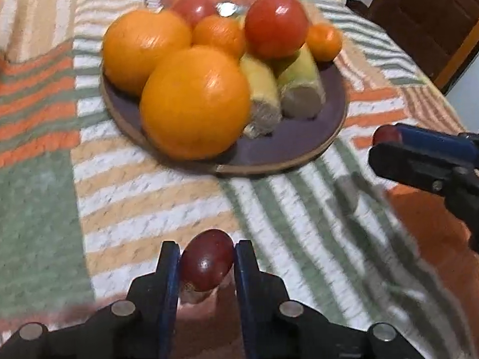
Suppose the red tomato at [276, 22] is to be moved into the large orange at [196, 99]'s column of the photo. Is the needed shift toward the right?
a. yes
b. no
b.
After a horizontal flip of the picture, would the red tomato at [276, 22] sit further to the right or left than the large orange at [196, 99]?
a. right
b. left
b.
